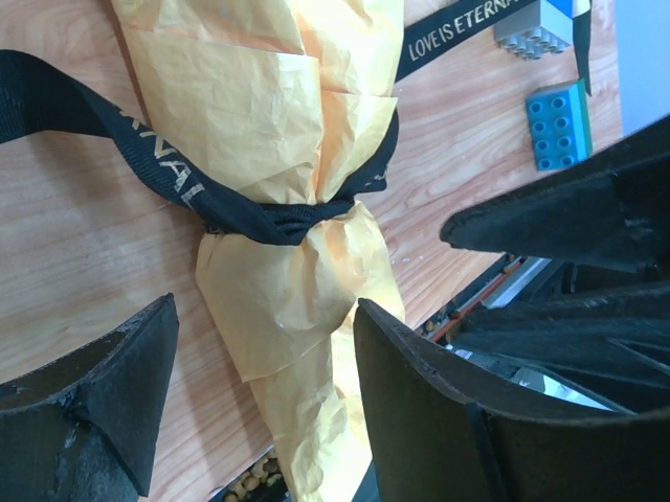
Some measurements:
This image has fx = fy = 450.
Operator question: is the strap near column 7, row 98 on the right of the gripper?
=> No.
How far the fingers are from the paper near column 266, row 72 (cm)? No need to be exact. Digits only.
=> 7
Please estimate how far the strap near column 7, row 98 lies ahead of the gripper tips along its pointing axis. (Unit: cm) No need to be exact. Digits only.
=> 3
